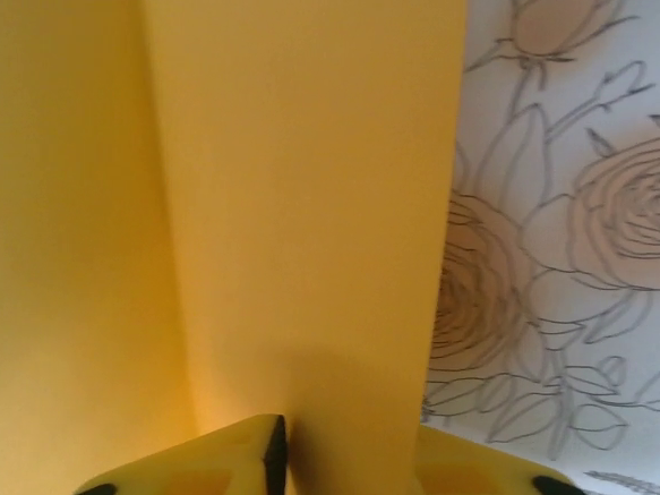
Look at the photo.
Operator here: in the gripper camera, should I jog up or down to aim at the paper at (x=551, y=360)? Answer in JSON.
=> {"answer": "up"}
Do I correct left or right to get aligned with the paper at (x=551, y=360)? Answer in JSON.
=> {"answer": "right"}
